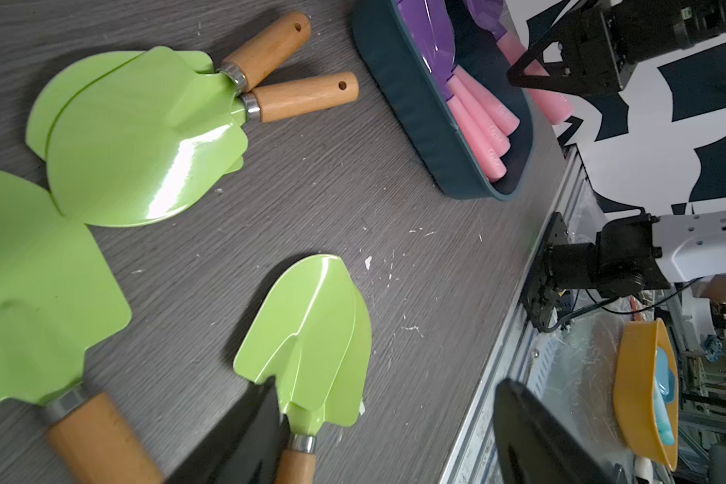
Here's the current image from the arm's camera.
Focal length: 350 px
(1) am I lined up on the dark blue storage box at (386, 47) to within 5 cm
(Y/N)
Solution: N
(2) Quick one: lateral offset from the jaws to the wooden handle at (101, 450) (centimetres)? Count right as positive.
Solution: -12.0
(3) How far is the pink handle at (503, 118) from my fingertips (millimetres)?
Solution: 359
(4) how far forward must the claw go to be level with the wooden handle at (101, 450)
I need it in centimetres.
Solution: 2.6
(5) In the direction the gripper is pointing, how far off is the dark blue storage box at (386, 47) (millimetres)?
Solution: 255
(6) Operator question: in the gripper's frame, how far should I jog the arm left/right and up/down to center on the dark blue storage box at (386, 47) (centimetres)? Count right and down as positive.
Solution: [0.6, -7.0]
